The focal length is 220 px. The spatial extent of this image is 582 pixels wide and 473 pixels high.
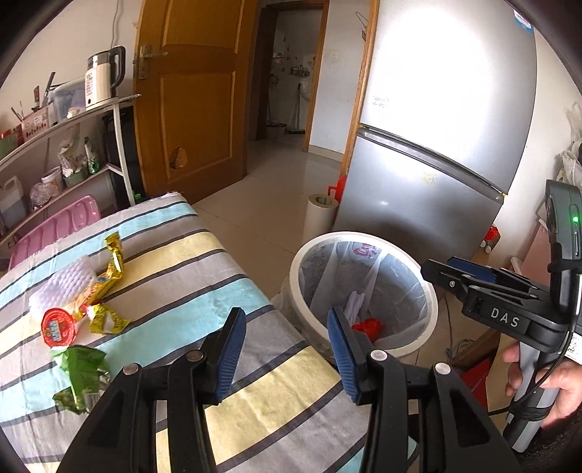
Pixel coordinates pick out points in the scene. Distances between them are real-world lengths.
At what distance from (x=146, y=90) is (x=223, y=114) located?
54.6 centimetres

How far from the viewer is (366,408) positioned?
146mm

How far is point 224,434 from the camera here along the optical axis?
4.75 inches

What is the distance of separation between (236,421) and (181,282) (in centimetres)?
15.5

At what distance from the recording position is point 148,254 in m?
0.25

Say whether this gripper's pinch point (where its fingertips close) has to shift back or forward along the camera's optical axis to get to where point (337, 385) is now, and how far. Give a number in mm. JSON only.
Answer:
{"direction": "forward", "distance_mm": 32}

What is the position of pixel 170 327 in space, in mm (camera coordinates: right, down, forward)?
(-112, 69, 182)

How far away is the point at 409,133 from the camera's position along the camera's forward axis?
0.46 meters

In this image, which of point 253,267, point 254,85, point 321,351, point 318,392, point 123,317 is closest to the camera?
point 318,392

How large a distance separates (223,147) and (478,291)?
1.47m

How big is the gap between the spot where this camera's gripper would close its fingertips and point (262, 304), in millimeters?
94

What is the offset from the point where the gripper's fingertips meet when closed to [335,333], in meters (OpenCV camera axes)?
(0.022, 0.002, -0.032)

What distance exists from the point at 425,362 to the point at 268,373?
0.79 m

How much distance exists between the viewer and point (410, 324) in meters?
0.32

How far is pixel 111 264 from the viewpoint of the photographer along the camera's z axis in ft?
0.67

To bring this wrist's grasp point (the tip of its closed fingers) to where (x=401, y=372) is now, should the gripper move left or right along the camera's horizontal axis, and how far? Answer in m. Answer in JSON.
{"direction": "right", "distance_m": 0.039}

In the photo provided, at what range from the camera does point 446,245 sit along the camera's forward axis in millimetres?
549

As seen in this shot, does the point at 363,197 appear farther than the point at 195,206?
No

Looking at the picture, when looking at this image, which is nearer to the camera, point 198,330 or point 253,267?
point 198,330

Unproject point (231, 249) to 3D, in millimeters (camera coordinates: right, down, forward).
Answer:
(-265, -26, 1022)

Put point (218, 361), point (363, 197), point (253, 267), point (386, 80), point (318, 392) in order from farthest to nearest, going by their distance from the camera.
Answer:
point (253, 267), point (363, 197), point (386, 80), point (318, 392), point (218, 361)

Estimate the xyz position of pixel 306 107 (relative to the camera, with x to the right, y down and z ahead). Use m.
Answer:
(0.276, -2.337, 2.995)

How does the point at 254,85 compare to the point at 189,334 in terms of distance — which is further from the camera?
the point at 254,85

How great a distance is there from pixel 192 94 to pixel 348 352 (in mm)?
1289

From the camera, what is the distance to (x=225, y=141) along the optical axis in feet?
4.12

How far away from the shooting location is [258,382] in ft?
0.52

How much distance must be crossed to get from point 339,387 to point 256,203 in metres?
1.29
